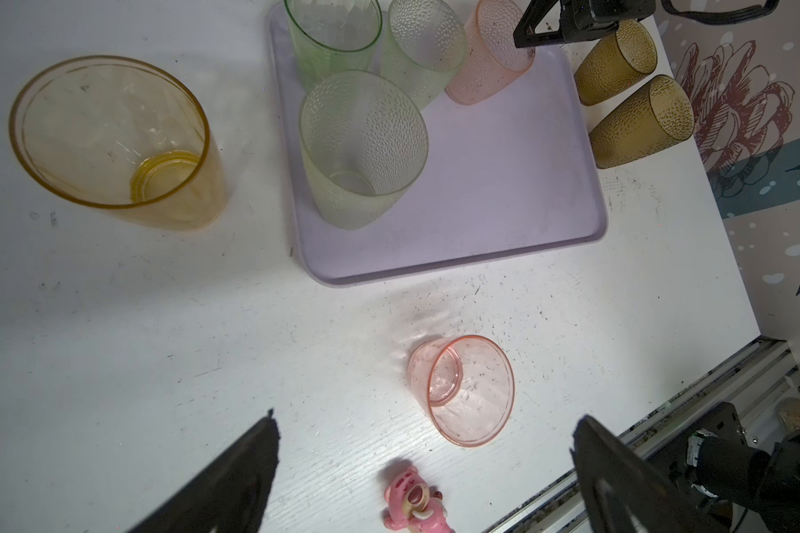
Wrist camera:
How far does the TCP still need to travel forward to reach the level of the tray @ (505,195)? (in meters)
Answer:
Close to 0.29 m.
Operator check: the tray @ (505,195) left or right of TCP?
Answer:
Right!
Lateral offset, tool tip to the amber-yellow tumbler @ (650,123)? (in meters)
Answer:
Just about 0.25 m right.
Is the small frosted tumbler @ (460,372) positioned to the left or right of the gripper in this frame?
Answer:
Confirmed: right.
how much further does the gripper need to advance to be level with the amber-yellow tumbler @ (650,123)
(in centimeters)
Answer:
30 cm in the pointing direction.
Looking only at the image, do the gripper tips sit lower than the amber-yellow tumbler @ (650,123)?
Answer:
Yes.
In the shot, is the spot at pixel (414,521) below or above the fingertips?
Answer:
In the shot, the spot at pixel (414,521) is below the fingertips.
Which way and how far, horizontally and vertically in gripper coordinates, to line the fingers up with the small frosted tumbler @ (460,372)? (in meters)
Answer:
The gripper should go 0.04 m right and 0.14 m down.
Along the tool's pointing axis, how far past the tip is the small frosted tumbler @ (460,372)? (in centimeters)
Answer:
Roughly 16 cm.
